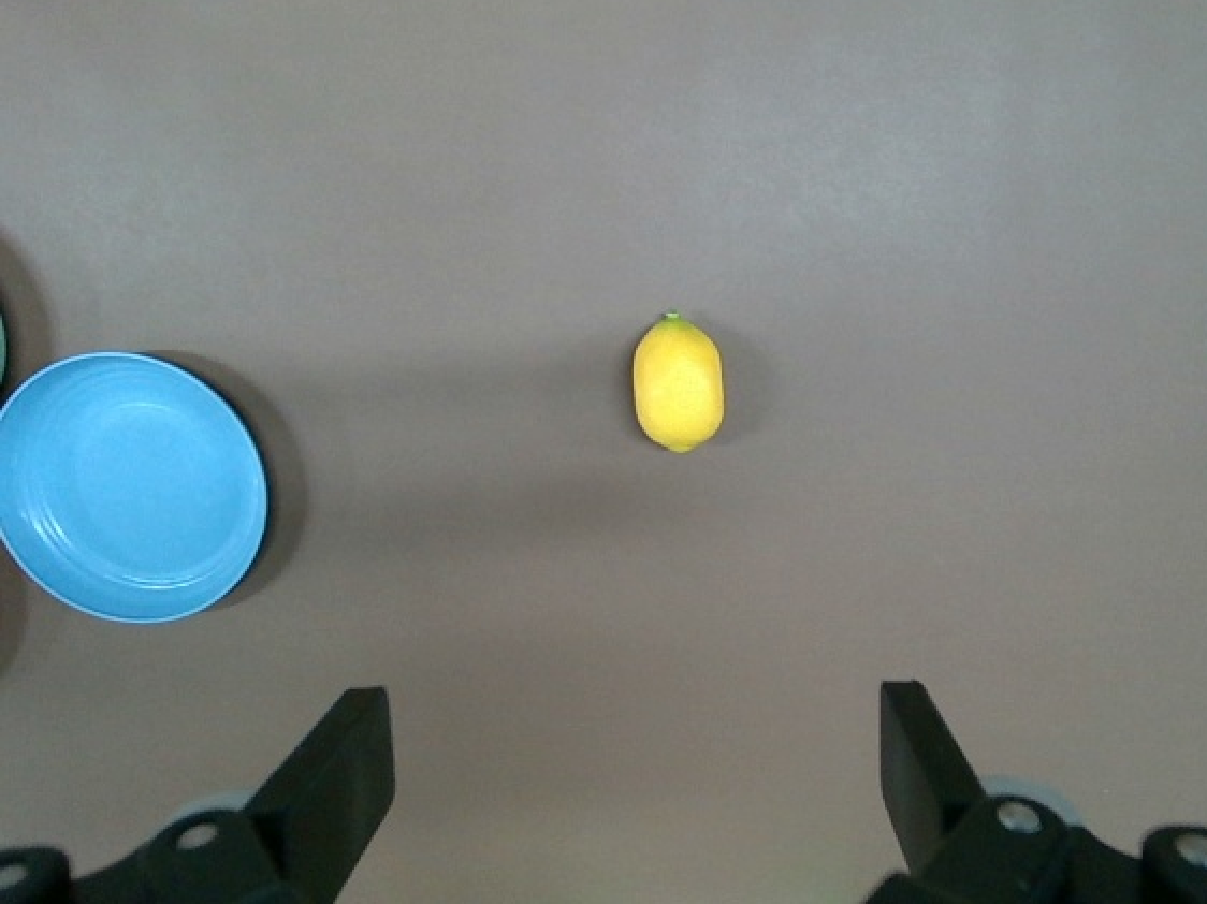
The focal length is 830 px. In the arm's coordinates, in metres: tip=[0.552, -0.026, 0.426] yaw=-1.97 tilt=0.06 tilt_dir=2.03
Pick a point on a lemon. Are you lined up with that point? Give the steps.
Lemon: at (679, 387)
Where the gripper would land: (690, 393)
Gap right in the picture ~ -0.007 m
Gap up in the picture ~ 0.004 m
Picture right, in the arm's axes = (cos(yaw), sin(yaw)) = (cos(-1.97), sin(-1.97)) = (-0.389, -0.921)
Picture up, in the arm's axes = (-sin(yaw), cos(yaw)) = (0.921, -0.389)
Move = gap right * picture right + gap up * picture up = -0.007 * (-0.389, -0.921) + 0.004 * (0.921, -0.389) = (0.006, 0.005) m
New position = tip + move = (0.552, -0.026) + (0.006, 0.005) = (0.558, -0.021) m
Length of the move = sqrt(0.006**2 + 0.005**2) = 0.008 m
Lined up (within 0.02 m)? 0.008 < 0.02, so yes
